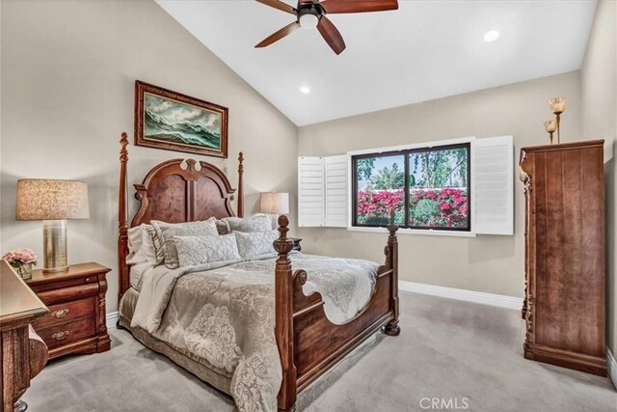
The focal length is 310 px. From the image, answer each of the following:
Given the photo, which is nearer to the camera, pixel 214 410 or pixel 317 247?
pixel 214 410

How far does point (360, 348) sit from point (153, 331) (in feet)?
5.63

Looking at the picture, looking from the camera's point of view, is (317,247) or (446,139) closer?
(446,139)

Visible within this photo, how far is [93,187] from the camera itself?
3.12 m

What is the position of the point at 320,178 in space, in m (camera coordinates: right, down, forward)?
(0.20, -0.46, 5.26)

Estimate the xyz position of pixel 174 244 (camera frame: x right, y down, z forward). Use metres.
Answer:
(-1.23, 0.35, 2.82)

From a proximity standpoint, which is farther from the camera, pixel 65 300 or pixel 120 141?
pixel 120 141

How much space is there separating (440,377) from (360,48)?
11.4ft

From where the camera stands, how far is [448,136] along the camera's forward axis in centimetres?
421

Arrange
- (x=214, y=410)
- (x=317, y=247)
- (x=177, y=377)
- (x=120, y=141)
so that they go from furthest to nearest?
(x=317, y=247)
(x=120, y=141)
(x=177, y=377)
(x=214, y=410)

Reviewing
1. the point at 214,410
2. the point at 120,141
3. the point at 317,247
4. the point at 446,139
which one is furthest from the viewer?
the point at 317,247

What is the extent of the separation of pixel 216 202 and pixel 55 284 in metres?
1.98

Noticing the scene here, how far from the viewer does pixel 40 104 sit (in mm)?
2797

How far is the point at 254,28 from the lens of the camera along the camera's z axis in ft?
12.2

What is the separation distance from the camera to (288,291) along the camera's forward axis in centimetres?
181

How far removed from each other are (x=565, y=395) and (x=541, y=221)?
1.23 m

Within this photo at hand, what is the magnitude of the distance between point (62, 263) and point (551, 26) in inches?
198

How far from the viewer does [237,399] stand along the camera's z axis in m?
1.73

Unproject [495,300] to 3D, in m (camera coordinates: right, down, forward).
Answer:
(2.32, 1.18, 3.85)

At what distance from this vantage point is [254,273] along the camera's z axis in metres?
2.53

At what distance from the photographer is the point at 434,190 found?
4.44 meters

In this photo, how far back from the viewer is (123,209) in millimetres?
3227

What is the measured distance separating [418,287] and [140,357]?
353 cm
